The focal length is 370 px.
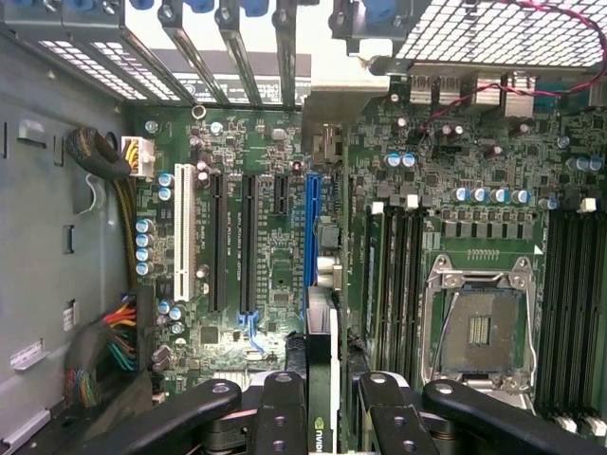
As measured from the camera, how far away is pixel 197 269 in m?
0.24

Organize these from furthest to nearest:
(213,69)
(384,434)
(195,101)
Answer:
1. (195,101)
2. (213,69)
3. (384,434)

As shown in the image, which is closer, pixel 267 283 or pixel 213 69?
pixel 213 69

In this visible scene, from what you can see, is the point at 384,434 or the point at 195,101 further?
the point at 195,101

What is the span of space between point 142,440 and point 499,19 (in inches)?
7.67

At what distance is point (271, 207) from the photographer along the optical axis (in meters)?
0.24

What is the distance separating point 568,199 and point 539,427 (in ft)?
0.66

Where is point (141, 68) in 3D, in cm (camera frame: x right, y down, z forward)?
(-7.6, -7.7, 17.4)

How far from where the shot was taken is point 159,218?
0.790ft

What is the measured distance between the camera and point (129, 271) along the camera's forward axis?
0.807ft

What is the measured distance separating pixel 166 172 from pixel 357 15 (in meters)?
0.16

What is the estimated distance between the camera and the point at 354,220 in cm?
24.7

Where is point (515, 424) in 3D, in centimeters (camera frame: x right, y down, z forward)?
(4.7, 4.3, 8.2)

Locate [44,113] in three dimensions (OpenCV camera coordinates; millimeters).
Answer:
(-115, -53, 164)

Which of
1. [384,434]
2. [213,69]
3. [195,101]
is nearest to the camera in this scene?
[384,434]

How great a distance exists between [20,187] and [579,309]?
12.94 inches

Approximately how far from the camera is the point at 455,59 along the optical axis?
202 mm

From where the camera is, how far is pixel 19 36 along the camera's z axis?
140mm

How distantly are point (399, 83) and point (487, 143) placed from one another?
0.07m

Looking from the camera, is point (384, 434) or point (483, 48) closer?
point (384, 434)

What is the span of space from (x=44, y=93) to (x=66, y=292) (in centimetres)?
9.4

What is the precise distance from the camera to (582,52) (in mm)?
187

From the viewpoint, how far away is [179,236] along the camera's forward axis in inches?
9.18
